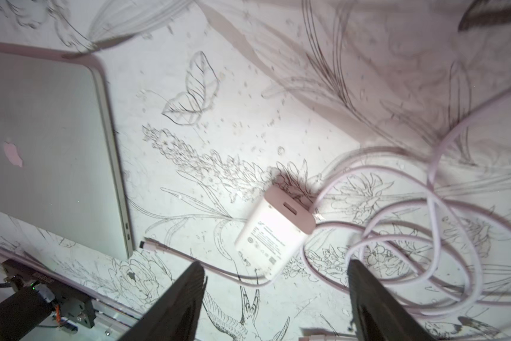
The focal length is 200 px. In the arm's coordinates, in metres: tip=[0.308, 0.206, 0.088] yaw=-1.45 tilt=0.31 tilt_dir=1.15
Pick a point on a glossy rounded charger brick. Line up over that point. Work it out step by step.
Glossy rounded charger brick: pixel (272, 231)
Spot straight below the gripper: (301, 194)
Error right in the image ≈ -0.018 m
Error up in the image ≈ -0.018 m
Image right, in the arm's axes = (cos(yaw), sin(yaw)) = (cos(-1.45), sin(-1.45)) = (0.121, -0.993)
Image up, in the arm's axes = (-sin(yaw), cos(yaw)) = (0.993, 0.121)
Move = error right × image right + error up × image up = -0.018 × (0.121, -0.993) + (-0.018) × (0.993, 0.121) = (-0.020, 0.016) m
New position = tip + move = (0.308, 0.206) + (-0.020, 0.016) = (0.288, 0.222) m
Length of the move = √((-0.020)² + 0.016²) = 0.026 m
Lined up already (within 0.02 m)? 0.026 ≥ 0.02, so no
